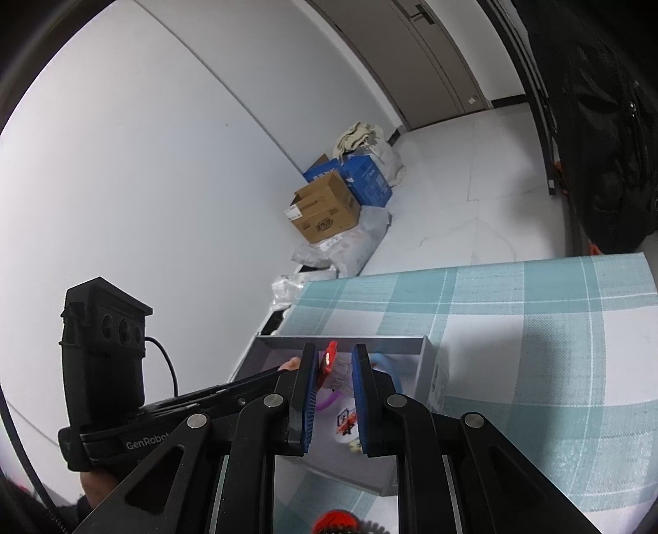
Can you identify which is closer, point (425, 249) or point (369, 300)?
point (369, 300)

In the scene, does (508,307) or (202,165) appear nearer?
(508,307)

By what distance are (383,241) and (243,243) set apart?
611mm

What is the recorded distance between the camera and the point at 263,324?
3.560 feet

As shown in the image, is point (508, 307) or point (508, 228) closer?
point (508, 307)

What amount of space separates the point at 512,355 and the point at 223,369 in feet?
3.39

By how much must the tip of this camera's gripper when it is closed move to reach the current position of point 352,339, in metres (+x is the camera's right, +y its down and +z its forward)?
(0.011, 0.002, 0.049)

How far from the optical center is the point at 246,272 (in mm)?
1029

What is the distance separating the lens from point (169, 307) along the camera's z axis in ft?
2.60

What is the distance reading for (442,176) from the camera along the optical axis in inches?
46.24

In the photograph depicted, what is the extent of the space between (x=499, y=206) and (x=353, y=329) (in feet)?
2.92

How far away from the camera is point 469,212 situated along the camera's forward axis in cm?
88.8

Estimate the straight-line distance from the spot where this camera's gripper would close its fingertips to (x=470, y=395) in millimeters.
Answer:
109

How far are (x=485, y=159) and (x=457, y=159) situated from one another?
18.6cm

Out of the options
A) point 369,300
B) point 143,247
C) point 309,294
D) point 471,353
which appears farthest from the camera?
point 143,247

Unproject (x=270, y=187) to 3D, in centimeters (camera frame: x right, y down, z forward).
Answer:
(-30.5, -46.2, 110.8)

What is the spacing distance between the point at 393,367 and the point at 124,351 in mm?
198

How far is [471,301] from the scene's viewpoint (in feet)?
0.67

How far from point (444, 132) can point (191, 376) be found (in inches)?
87.47

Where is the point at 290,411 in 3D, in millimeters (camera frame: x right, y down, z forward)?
(-14, 41, 74)

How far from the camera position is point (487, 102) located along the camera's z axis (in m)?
1.41

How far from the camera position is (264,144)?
1070mm

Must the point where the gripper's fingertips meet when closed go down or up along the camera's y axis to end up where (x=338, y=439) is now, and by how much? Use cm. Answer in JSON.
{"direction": "down", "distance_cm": 9.0}

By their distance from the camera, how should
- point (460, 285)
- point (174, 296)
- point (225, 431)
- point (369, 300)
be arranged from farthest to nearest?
point (174, 296), point (369, 300), point (460, 285), point (225, 431)

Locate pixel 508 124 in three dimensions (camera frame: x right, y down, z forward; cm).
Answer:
(115.0, -107.1, 113.5)

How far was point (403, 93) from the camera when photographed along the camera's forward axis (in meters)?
1.72

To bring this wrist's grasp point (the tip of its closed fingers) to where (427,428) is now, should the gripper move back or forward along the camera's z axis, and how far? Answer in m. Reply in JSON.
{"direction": "back", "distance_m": 0.066}
